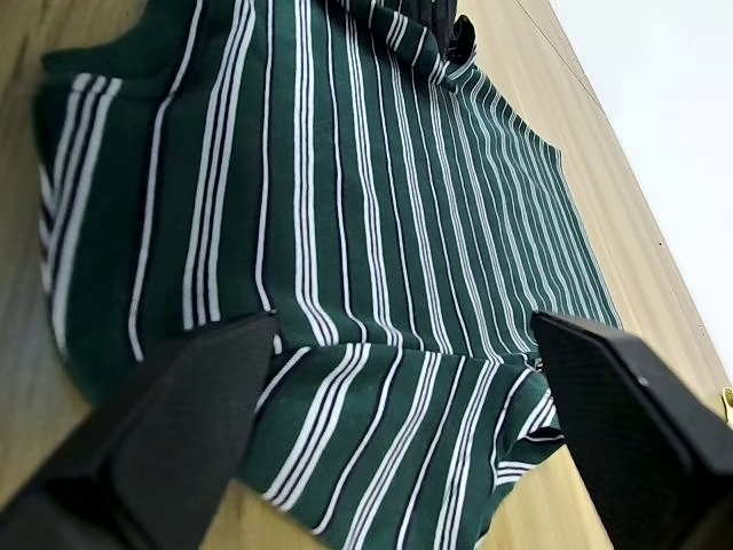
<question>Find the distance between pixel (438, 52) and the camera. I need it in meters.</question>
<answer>0.256</answer>
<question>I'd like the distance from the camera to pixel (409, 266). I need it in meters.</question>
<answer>0.183</answer>
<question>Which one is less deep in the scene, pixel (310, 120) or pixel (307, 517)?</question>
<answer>pixel (307, 517)</answer>
